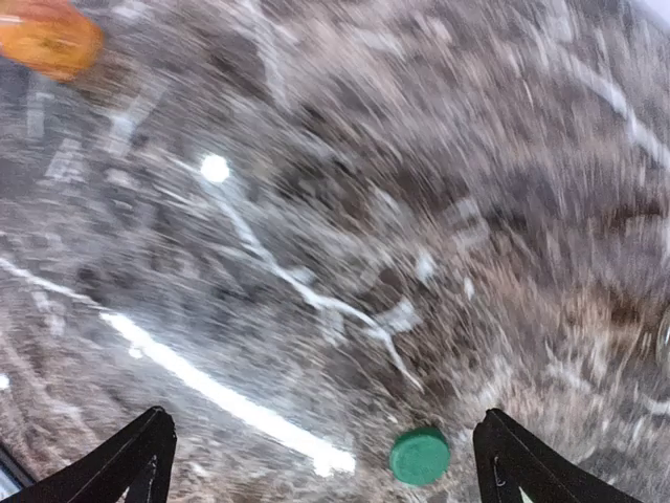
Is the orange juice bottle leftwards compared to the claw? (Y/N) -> Y
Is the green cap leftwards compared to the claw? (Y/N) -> N
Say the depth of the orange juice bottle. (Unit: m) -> 0.180 meters
